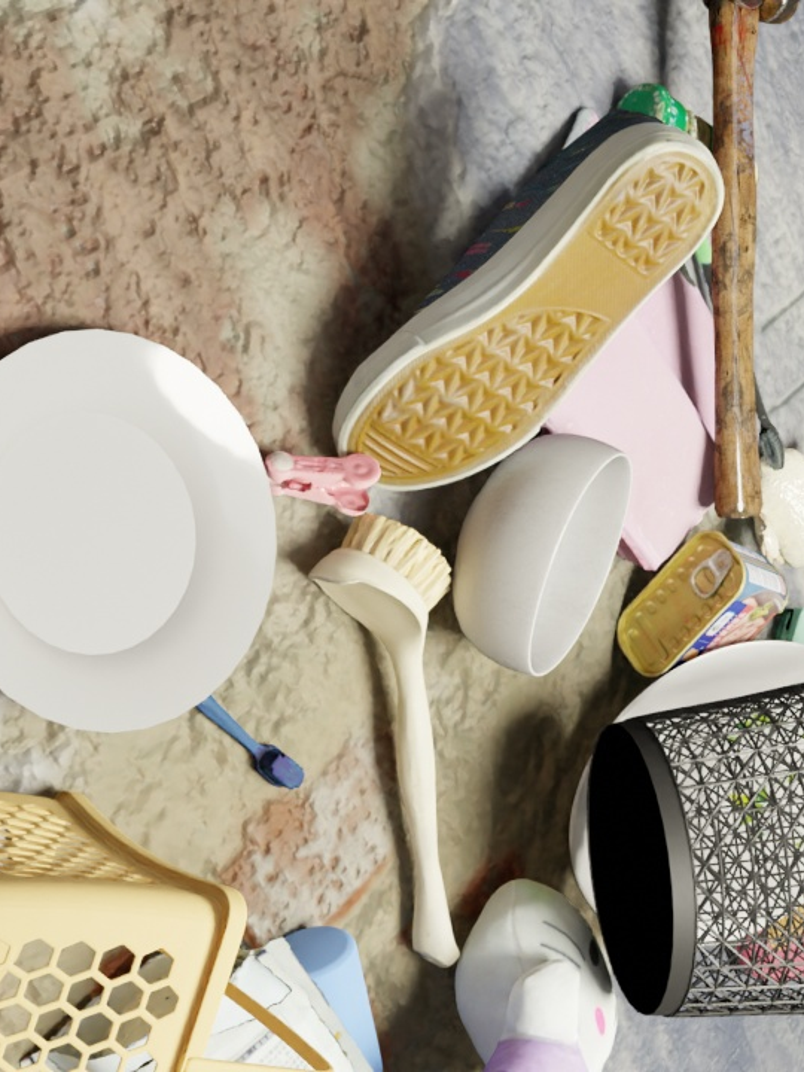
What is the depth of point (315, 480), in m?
0.657
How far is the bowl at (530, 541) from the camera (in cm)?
74.6
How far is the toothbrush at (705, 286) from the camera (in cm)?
88.9
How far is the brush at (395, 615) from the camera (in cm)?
73.0
